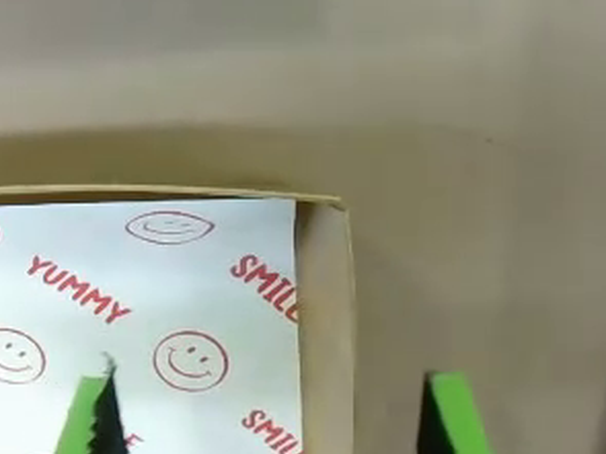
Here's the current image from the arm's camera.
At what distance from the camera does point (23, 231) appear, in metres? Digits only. 0.147
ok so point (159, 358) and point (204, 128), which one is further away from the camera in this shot point (159, 358)
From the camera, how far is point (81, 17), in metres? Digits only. 0.144
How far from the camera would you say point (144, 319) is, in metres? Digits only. 0.171
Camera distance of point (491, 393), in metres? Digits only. 0.179
